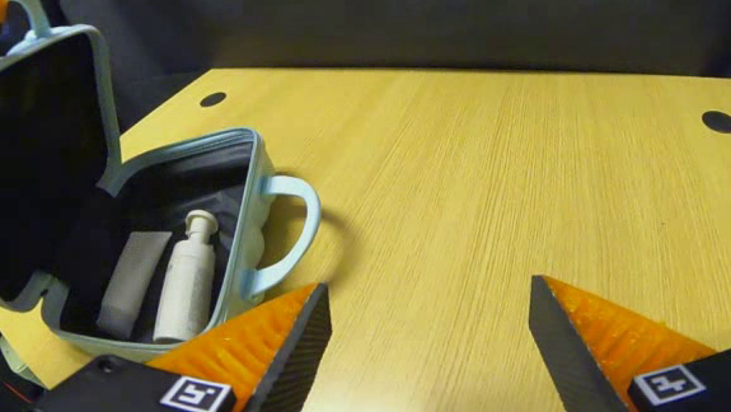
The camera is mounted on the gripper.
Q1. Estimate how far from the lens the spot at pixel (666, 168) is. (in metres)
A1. 0.385

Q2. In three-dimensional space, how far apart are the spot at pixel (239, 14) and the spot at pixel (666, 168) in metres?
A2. 0.768

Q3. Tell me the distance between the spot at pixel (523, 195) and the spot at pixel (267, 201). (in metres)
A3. 0.284

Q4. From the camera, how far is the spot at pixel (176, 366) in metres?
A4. 0.100

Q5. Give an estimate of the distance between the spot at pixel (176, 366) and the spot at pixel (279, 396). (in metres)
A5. 0.030

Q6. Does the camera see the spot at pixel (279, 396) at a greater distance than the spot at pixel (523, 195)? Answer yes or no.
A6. No

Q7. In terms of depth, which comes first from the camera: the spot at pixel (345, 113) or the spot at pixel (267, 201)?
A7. spot at pixel (267, 201)

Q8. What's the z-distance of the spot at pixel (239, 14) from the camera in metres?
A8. 0.681

